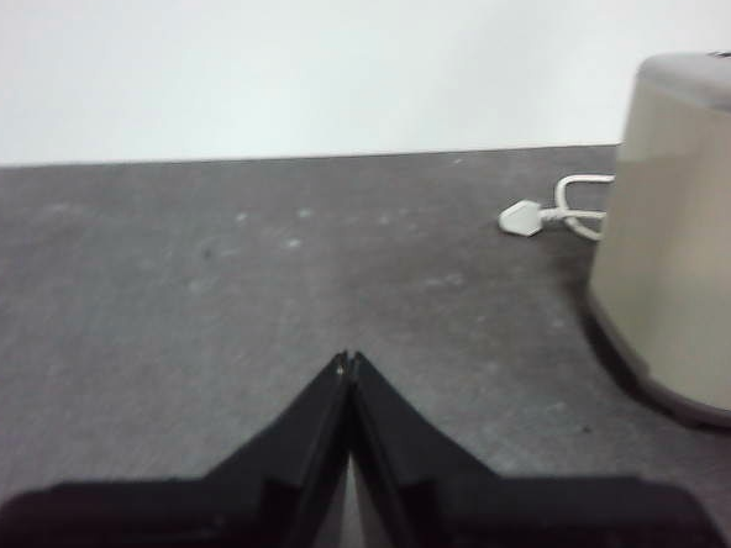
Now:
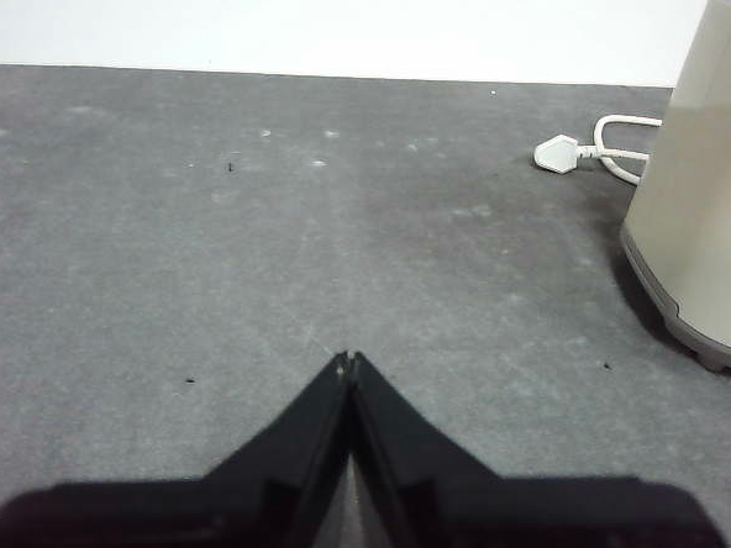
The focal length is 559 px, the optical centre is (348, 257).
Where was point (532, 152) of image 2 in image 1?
[498, 217]
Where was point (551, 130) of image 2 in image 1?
[515, 194]
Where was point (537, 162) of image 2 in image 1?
[503, 227]
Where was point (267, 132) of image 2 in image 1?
[242, 216]
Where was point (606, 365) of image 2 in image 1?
[586, 430]
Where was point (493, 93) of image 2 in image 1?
[457, 162]
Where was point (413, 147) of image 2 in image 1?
[384, 220]
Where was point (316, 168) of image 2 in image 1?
[292, 248]
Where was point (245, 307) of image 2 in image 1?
[226, 397]
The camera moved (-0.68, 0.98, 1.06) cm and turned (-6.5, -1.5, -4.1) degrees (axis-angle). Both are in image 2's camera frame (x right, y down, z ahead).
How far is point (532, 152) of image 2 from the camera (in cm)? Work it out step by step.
In image 1: (498, 217)
Lens distortion: small
Corrected for the turn = (498, 217) rotated by (6.5, 1.5, 4.1) degrees = (521, 164)
Disparity in y = 164 - 152 = 12 px
Pixels from centre = 164 - 257 = -93 px
Depth = (focal length * move down - pixels from centre * move ahead) / disparity = (559 * 0.98 - (-93) * 1.06) / 12 = (547.82 - (-98.58)) / 12 = 646.4 / 12 = 53.9 cm
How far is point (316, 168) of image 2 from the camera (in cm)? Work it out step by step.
In image 1: (292, 248)
Lens distortion: small
Corrected for the turn = (292, 248) rotated by (6.5, 1.5, 4.1) degrees = (309, 181)
Disparity in y = 181 - 168 = 13 px
Pixels from centre = 181 - 257 = -76 px
Depth = (focal length * move down - pixels from centre * move ahead) / disparity = (559 * 0.98 - (-76) * 1.06) / 13 = (547.82 - (-80.56)) / 13 = 628.38 / 13 = 48.3 cm
